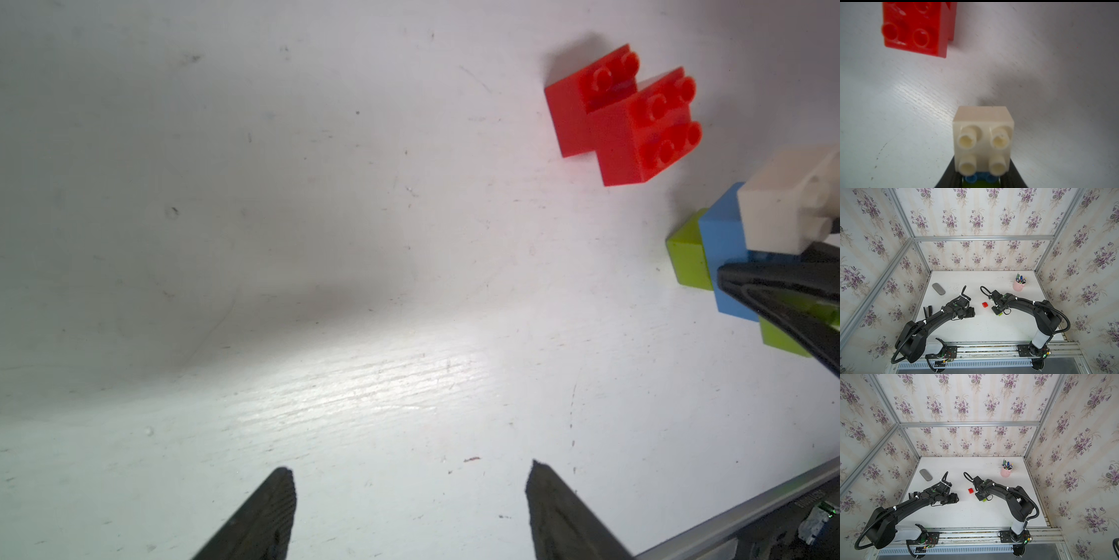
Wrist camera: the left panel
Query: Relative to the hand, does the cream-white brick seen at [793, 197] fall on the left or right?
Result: For the cream-white brick seen at [793, 197], it's right.
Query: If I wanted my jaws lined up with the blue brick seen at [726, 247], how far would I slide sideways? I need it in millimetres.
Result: I'd say 157 millimetres to the right.
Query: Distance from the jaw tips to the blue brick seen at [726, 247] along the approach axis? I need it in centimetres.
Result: Estimated 9.7 centimetres.
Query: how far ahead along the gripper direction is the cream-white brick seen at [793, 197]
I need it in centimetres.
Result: Approximately 7.6 centimetres.
